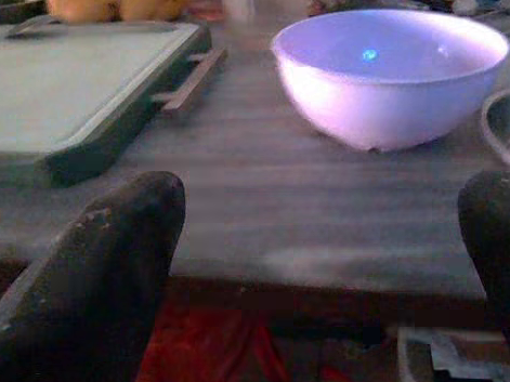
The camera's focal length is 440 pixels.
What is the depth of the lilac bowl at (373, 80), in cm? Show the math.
Actual size ≈ 11.3 cm
Endpoints: (282, 80), (495, 80)
Size in the image = 495 − 282 = 213 px
Distance from the camera = focal length × actual size / size in the image = 440 × 11.3 / 213 = 23.3 cm
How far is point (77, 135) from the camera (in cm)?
27.1
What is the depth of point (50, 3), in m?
0.510
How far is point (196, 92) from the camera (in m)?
0.350
